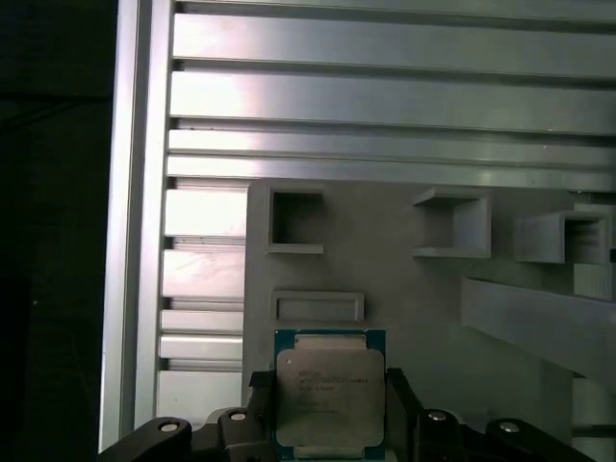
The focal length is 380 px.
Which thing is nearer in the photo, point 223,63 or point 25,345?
point 223,63

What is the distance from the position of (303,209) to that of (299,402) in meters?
0.130

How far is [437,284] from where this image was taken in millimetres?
249

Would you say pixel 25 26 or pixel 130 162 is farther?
pixel 25 26

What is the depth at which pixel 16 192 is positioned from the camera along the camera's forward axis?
3.517ft

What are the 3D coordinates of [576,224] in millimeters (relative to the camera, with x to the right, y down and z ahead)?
(161, -6, 225)

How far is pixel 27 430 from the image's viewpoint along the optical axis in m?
1.060

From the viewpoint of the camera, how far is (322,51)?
25.8cm

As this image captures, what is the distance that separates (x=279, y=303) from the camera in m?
0.235

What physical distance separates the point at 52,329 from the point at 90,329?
10.8 cm

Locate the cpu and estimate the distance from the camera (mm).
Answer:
[329,395], 148 mm

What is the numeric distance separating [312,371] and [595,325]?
0.105 metres

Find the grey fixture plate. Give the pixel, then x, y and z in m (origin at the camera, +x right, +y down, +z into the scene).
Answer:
(385, 279), at (0.051, 0.029, 0.248)

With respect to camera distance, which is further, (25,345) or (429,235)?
(25,345)

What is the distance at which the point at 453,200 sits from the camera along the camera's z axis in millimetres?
224

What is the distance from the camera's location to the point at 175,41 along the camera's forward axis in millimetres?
255

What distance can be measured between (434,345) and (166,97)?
24.1 centimetres

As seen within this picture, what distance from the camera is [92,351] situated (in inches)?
42.13

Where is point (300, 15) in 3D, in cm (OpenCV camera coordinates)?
(-0.4, -15.0, 25.9)
